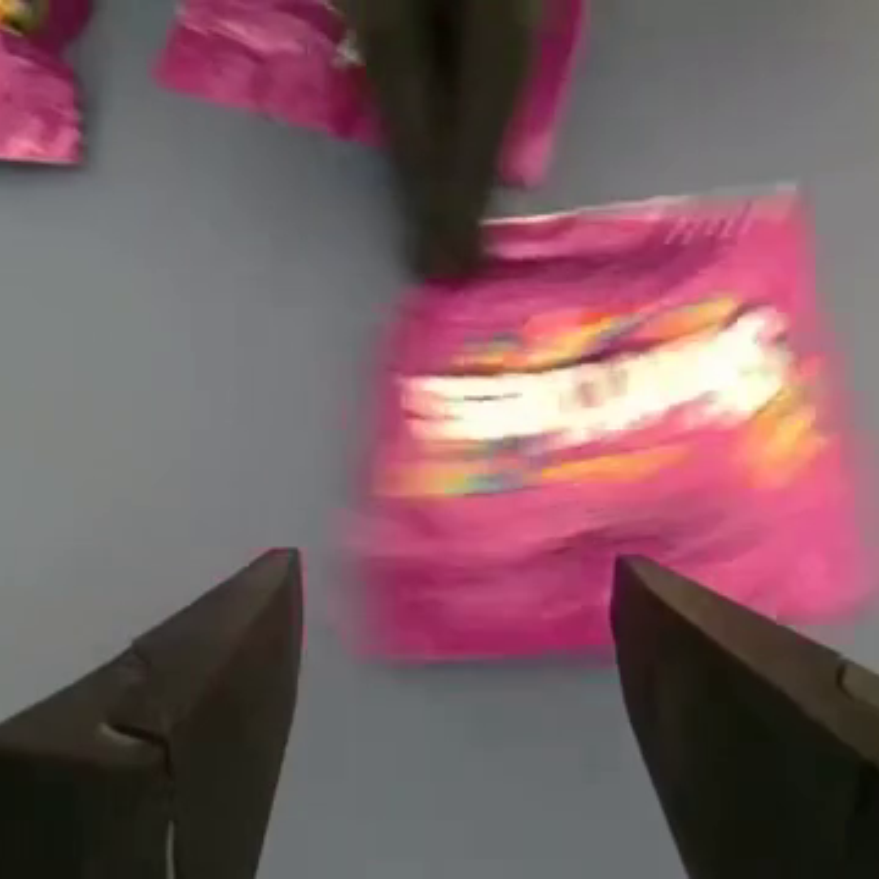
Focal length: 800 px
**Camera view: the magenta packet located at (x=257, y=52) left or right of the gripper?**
left

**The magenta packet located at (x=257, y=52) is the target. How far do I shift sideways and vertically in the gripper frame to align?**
left by 35 mm and up by 71 mm

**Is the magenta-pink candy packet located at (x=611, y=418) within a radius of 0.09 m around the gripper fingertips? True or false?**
true

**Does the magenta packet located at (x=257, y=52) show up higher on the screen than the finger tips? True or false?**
true

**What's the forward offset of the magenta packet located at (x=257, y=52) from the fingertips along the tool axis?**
about 62 mm

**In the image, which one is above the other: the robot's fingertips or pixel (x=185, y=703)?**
the robot's fingertips

